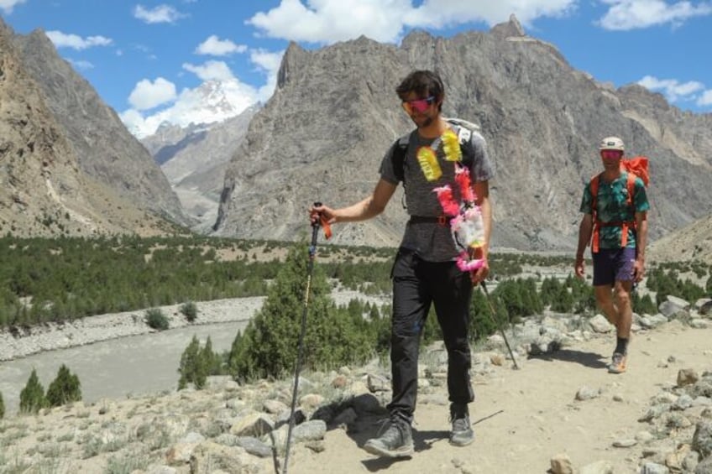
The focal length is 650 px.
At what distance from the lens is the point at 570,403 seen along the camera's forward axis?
5953mm

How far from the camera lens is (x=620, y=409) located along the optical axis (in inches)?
225

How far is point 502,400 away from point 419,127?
2.76 m

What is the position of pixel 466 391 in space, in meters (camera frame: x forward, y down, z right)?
(4.96, 1.18, 0.84)

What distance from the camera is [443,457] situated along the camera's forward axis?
4.71 meters

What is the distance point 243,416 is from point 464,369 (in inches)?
91.8

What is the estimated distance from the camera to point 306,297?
16.9ft

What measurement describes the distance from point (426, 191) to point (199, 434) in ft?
9.24

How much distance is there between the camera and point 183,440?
538 centimetres

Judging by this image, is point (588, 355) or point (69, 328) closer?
point (588, 355)

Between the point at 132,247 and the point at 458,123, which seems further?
the point at 132,247

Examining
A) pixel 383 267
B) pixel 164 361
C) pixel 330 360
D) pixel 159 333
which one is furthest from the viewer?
pixel 383 267

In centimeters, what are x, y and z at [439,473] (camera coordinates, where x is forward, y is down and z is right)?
(446, 162, 57)

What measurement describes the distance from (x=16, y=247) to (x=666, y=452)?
6925cm

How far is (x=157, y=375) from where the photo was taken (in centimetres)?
2811

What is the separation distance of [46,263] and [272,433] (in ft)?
181

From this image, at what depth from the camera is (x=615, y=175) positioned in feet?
23.7

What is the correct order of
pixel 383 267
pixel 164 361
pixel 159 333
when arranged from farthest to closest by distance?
pixel 383 267 > pixel 159 333 > pixel 164 361

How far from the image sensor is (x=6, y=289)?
38.7 meters

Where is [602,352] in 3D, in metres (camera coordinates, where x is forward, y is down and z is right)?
(8.30, 1.48, 3.14)

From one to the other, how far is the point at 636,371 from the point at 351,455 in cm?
383

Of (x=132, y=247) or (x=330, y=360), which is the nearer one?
(x=330, y=360)

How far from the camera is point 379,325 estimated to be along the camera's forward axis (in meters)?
25.1
